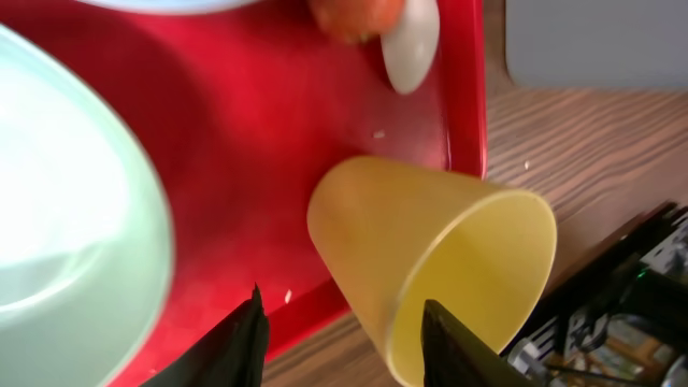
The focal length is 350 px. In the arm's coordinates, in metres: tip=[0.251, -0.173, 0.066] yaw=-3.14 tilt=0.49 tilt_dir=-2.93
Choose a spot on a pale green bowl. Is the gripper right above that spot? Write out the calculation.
Pale green bowl: at (65, 215)
Where the gripper would land: (262, 214)
Error right in the image: about -0.071 m
Error up in the image: about 0.014 m
Image right, in the arm's axes = (cos(yaw), sin(yaw)) = (cos(-3.14), sin(-3.14)) = (-1.000, -0.002)
Image up, in the arm's axes = (-sin(yaw), cos(yaw)) = (0.002, -1.000)
Move = error right * image right + error up * image up = -0.071 * (-1.000, -0.002) + 0.014 * (0.002, -1.000) = (0.071, -0.014) m
New position = tip + move = (0.251, -0.173) + (0.071, -0.014) = (0.322, -0.187) m
Distance to move = sqrt(0.071^2 + (-0.014)^2) = 0.072 m
Lined up (within 0.02 m)? 0.072 >= 0.02, so no
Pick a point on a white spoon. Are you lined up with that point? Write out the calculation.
White spoon: at (410, 48)
Where the gripper would land: (262, 214)
Error right in the image: about 0.069 m
Error up in the image: about 0.072 m
Image right, in the arm's axes = (cos(yaw), sin(yaw)) = (cos(-3.14), sin(-3.14)) = (-1.000, -0.002)
Image up, in the arm's axes = (-sin(yaw), cos(yaw)) = (0.002, -1.000)
Move = error right * image right + error up * image up = 0.069 * (-1.000, -0.002) + 0.072 * (0.002, -1.000) = (-0.069, -0.072) m
New position = tip + move = (0.251, -0.173) + (-0.069, -0.072) = (0.182, -0.245) m
Distance to move = sqrt((-0.069)^2 + (-0.072)^2) = 0.100 m
Lined up (within 0.02 m)? 0.100 >= 0.02, so no
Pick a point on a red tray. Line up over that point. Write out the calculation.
Red tray: at (269, 161)
Where the gripper would land: (262, 214)
Error right in the image: about 0.005 m
Error up in the image: about 0.024 m
Image right, in the arm's axes = (cos(yaw), sin(yaw)) = (cos(-3.14), sin(-3.14)) = (-1.000, -0.002)
Image up, in the arm's axes = (-sin(yaw), cos(yaw)) = (0.002, -1.000)
Move = error right * image right + error up * image up = 0.005 * (-1.000, -0.002) + 0.024 * (0.002, -1.000) = (-0.005, -0.024) m
New position = tip + move = (0.251, -0.173) + (-0.005, -0.024) = (0.246, -0.197) m
Distance to move = sqrt((-0.005)^2 + (-0.024)^2) = 0.025 m
Lined up before moving (within 0.02 m)? 0.025 >= 0.02, so no
